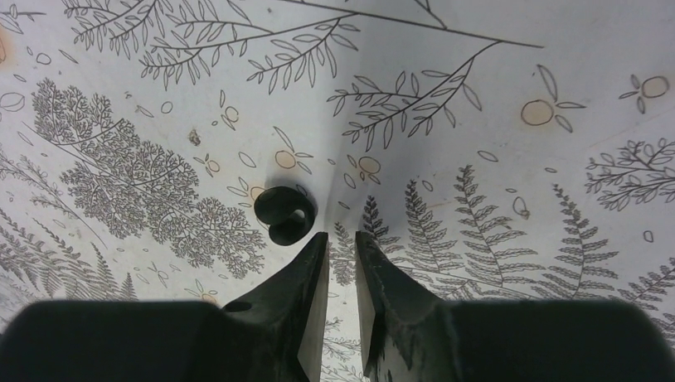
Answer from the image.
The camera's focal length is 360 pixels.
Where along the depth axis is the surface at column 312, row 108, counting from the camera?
5.0 inches
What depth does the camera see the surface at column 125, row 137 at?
6.4 inches
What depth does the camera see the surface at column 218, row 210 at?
6.7 inches
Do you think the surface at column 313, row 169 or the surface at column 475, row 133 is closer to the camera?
The surface at column 475, row 133
